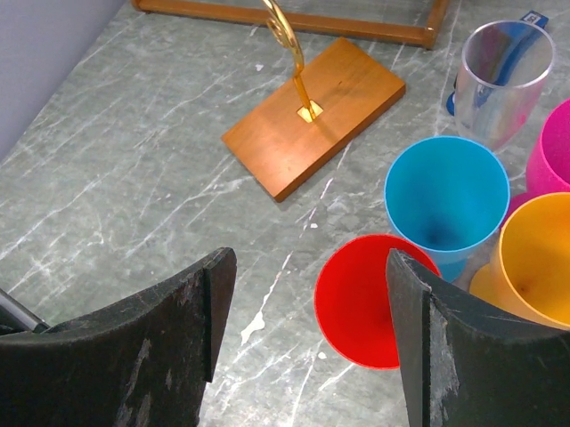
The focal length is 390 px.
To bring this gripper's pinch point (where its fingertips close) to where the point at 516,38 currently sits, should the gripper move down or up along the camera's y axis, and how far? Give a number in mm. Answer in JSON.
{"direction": "up", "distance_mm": 131}

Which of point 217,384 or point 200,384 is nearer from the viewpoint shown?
point 200,384

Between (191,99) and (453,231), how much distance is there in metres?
0.410

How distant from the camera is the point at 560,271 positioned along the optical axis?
275 millimetres

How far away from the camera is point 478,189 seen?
0.280 m

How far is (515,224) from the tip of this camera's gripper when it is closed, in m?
0.169

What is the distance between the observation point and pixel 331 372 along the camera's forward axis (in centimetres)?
38.4

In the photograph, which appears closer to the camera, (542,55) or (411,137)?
(542,55)

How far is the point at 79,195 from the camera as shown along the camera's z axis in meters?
0.569

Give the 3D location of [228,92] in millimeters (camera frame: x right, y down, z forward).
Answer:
(-78, -170, 554)

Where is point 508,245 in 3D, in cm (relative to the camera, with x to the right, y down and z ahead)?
(16.3, 2.3, 26.5)

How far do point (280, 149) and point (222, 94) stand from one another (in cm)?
15.1

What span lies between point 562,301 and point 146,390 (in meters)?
0.311

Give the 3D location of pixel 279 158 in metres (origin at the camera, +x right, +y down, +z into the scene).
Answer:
(-0.006, -0.066, 0.467)

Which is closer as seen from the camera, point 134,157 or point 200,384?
point 200,384

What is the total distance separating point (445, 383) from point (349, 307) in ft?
0.694

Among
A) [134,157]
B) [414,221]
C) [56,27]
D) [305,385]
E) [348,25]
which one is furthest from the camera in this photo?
[56,27]

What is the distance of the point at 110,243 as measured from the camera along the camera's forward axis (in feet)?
1.715

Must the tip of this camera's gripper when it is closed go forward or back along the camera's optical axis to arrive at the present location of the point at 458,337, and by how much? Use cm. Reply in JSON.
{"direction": "back", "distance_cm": 8.0}

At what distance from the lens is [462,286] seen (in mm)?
372

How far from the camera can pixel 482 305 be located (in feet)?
0.280

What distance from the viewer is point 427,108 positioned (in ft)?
1.483

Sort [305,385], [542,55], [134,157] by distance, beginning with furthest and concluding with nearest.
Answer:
[134,157], [305,385], [542,55]

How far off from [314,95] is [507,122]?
272 mm

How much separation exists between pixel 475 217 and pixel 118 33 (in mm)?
648

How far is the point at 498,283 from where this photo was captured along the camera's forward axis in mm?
235

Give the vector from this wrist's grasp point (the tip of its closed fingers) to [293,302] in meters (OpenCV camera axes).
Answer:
(0.000, 0.079, 0.272)
